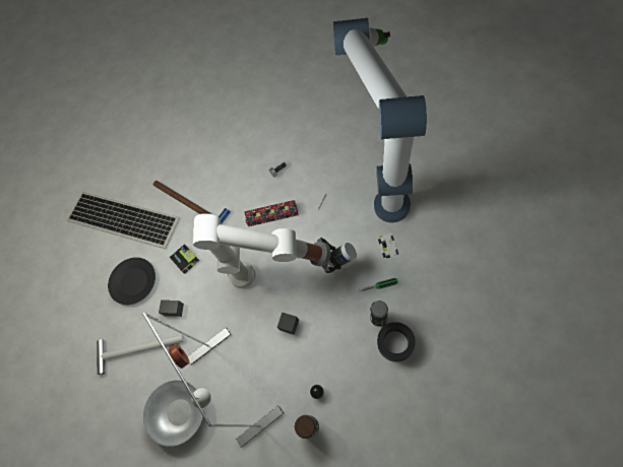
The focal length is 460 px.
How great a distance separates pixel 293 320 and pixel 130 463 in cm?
65.9

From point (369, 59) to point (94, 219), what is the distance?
1.183 meters

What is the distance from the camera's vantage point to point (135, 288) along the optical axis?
1621mm

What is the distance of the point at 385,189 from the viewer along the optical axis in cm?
141.7

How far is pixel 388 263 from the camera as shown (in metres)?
1.548

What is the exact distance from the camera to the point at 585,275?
57.16 inches

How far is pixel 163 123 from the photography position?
190.4 centimetres

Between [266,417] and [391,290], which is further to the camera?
[391,290]

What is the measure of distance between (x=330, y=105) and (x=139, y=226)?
2.884 feet

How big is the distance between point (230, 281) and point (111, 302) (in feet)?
1.451

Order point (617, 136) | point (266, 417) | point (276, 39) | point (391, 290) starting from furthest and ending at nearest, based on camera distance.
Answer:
point (276, 39), point (617, 136), point (391, 290), point (266, 417)

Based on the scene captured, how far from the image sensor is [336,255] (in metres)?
1.442

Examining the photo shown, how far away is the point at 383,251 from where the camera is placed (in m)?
1.566

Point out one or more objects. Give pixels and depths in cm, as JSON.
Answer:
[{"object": "bottle", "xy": [341, 255], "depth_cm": 143.1}, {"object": "box", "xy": [184, 259], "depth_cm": 161.6}, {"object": "keyboard", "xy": [124, 219], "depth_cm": 172.4}, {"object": "hammer", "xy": [128, 350], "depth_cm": 151.4}]

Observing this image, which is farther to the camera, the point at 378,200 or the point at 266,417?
the point at 378,200

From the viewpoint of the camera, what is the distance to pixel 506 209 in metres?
1.571

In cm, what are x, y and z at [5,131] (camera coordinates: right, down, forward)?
(-133.1, -44.5, 199.4)

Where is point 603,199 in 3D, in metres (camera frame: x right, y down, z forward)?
(0.985, -0.115, 1.543)
